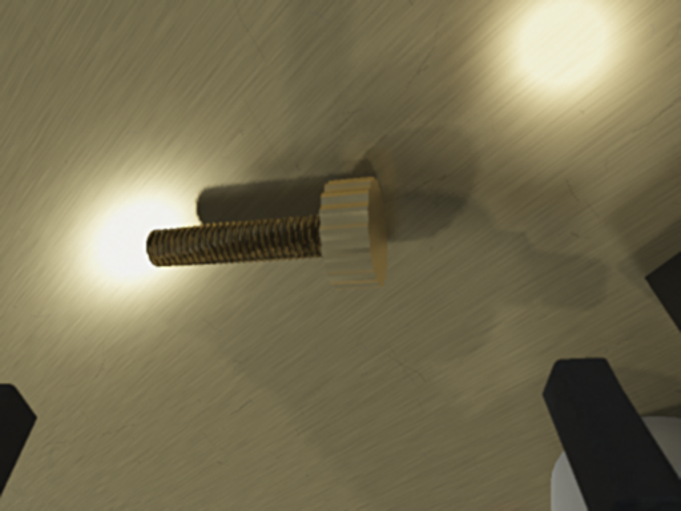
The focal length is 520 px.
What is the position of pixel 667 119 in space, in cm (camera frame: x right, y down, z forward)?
(7.8, -3.2, 12.2)

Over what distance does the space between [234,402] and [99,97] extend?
0.11 meters

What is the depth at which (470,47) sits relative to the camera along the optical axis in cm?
12.4

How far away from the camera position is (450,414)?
176 millimetres

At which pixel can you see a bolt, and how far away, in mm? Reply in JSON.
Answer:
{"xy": [341, 233], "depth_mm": 122}

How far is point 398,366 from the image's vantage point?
171 mm

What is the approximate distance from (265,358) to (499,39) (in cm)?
12.3

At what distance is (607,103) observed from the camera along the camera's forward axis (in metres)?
0.12

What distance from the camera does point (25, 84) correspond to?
0.495ft

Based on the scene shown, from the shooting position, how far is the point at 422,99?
131 millimetres

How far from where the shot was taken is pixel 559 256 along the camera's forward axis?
0.469 ft

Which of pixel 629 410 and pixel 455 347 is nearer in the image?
pixel 629 410

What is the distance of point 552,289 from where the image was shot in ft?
0.48

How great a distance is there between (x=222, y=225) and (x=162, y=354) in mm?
73

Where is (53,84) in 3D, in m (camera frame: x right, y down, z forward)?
(-0.083, -0.049, 0.149)

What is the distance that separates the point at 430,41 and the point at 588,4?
3.5 centimetres

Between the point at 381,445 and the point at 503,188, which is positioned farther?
the point at 381,445
